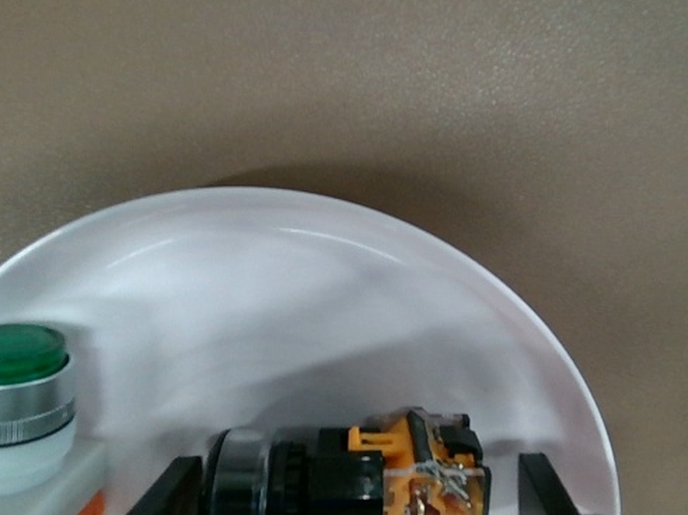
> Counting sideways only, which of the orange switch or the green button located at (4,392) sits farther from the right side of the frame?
The green button.
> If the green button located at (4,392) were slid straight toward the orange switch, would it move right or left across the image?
Right.
